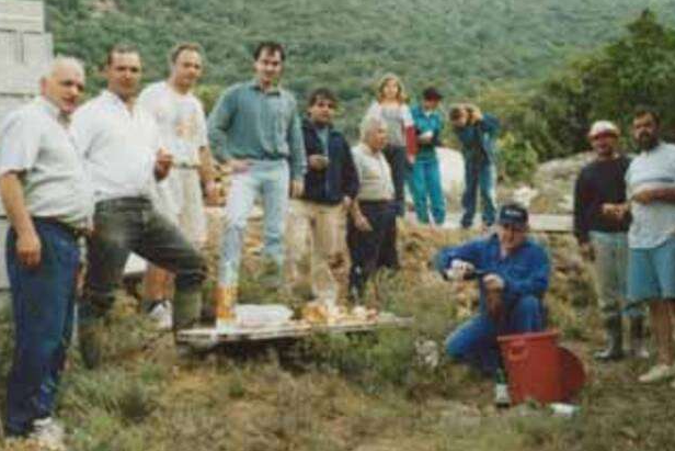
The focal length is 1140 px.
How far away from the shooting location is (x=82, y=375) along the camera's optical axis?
6.73 meters

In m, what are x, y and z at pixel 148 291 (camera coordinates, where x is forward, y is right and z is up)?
(8.08, -1.34, -0.47)

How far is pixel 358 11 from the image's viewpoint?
4567 centimetres

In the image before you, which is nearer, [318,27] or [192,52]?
[192,52]

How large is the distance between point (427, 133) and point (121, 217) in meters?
5.55

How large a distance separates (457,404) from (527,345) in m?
0.65

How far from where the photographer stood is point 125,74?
6704 millimetres

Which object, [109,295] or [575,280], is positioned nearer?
[109,295]

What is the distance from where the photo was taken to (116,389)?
6.46 meters

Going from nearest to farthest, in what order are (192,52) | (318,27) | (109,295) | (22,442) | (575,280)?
(22,442)
(109,295)
(192,52)
(575,280)
(318,27)

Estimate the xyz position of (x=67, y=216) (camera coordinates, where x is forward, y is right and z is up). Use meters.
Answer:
(5.86, -1.39, 0.05)

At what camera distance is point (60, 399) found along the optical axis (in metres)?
6.44

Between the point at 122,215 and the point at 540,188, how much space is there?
510 inches

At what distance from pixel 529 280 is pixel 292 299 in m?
2.14

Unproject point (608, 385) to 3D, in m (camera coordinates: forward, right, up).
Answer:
(7.81, 1.88, -1.11)

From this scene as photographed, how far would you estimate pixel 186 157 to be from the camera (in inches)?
315

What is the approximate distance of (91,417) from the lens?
6138 millimetres

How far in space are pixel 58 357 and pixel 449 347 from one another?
2808 millimetres

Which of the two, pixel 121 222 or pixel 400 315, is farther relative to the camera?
pixel 400 315

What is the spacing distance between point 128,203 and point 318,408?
167cm

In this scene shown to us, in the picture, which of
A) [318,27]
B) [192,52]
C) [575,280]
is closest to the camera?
[192,52]

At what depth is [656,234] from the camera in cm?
768

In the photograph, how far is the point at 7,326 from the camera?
7011 millimetres
